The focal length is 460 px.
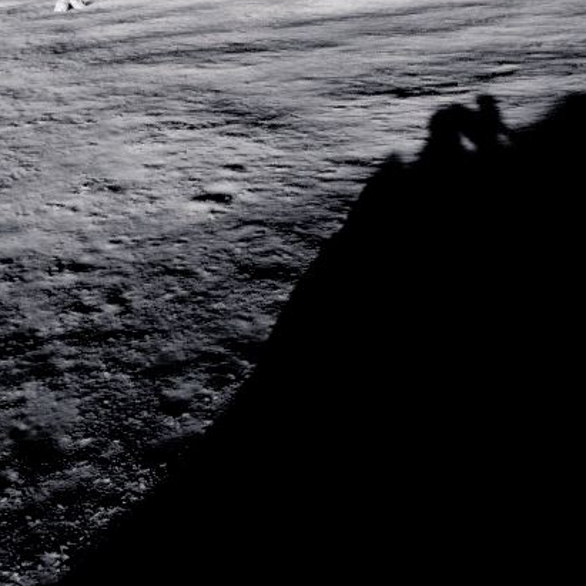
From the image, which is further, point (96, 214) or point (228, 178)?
point (228, 178)

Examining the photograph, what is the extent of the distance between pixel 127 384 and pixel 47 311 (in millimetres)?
4369

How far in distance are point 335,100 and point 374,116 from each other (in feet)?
13.5

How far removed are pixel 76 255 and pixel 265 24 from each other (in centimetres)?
5458

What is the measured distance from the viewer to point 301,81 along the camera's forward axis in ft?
100

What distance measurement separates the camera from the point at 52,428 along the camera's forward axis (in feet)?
26.2

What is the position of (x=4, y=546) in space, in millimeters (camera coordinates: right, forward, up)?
(-3881, 6197, -3378)

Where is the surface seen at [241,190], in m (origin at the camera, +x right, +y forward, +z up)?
(-2.00, 16.93, 3.92)

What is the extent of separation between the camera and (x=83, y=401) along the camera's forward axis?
8.48 metres

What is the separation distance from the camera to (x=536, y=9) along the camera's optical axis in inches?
2003

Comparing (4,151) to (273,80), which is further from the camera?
(273,80)

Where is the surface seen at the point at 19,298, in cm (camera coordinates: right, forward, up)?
(-753, 1213, -14)

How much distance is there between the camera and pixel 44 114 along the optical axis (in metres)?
28.1

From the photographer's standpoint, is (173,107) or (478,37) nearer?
(173,107)

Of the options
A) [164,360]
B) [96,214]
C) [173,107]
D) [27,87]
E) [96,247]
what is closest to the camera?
[164,360]

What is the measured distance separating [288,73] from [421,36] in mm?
17095

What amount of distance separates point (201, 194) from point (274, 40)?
3698cm

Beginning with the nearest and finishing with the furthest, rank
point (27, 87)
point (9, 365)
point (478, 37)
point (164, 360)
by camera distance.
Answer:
point (164, 360), point (9, 365), point (27, 87), point (478, 37)

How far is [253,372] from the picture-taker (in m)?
8.52

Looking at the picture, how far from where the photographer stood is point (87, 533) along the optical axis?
6.19m

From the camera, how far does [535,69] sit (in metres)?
28.7

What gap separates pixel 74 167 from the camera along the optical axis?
20.2 meters

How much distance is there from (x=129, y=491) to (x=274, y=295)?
5355 mm
